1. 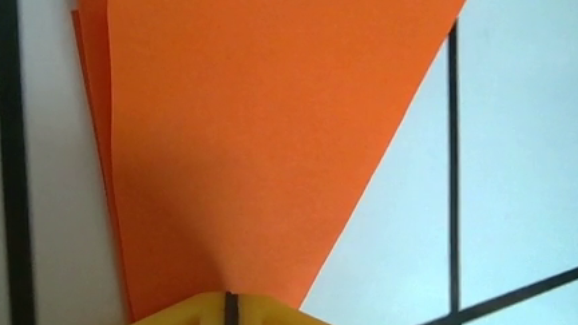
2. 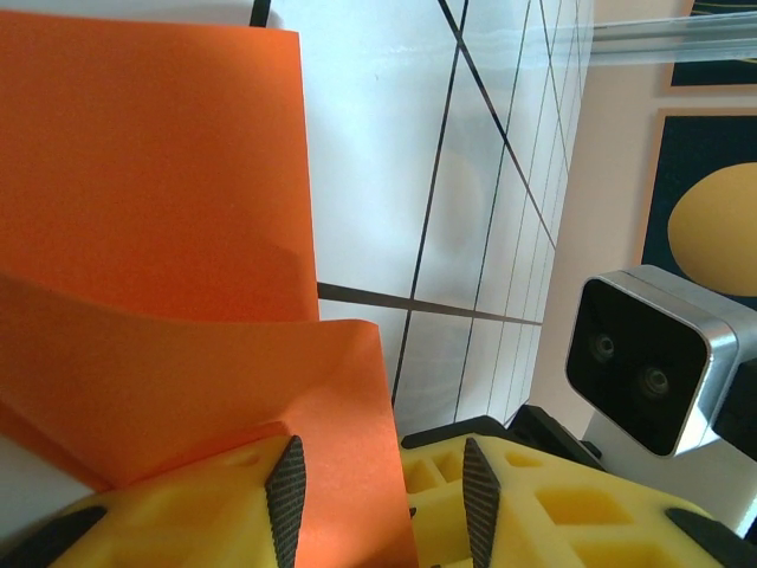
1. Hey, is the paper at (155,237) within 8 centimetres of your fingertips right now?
yes
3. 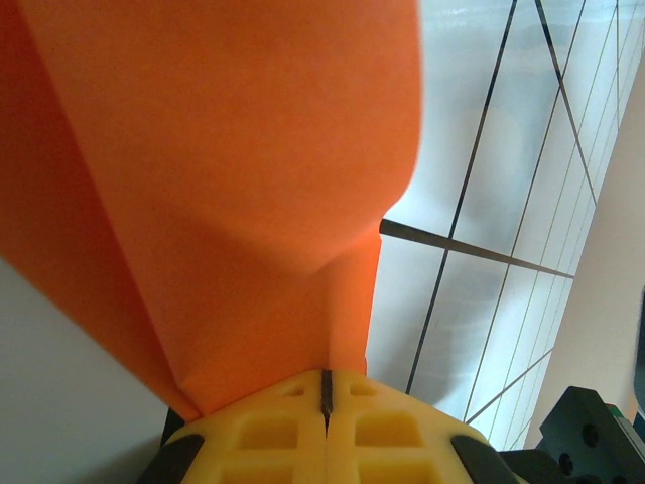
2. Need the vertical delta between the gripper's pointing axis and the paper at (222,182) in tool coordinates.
up by 5.4 centimetres
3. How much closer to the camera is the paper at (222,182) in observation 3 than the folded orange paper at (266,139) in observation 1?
3.6 centimetres
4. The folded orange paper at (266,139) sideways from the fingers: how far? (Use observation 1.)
right by 0.6 centimetres
